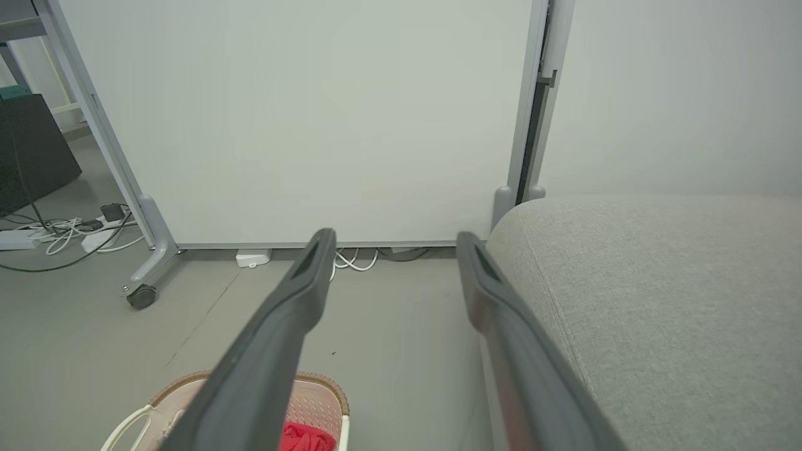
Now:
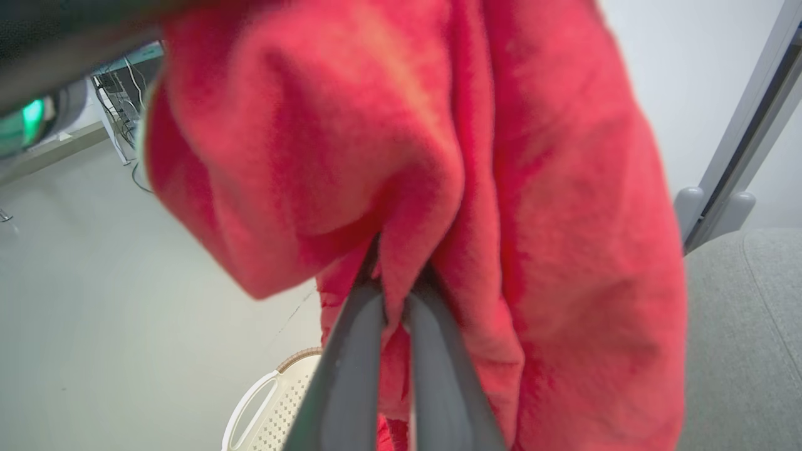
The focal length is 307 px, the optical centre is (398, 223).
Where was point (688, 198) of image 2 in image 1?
[503, 194]
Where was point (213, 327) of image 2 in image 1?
[71, 395]
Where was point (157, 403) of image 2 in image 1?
out of view
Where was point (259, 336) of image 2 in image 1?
[129, 392]
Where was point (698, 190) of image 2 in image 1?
[507, 188]
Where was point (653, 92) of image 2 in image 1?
[460, 118]
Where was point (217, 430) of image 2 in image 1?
out of view
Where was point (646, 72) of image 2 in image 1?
[452, 104]
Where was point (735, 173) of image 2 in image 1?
[528, 172]
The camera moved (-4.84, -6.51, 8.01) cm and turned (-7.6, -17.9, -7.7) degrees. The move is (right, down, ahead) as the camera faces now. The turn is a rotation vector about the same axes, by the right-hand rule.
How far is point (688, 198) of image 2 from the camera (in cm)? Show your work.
In image 1: (503, 194)
Lens distortion: too large to triangulate
Depth ≈ 54.4 cm
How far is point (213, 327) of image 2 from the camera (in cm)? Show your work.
In image 1: (71, 395)
Lens distortion: too large to triangulate
Depth ≈ 70.9 cm
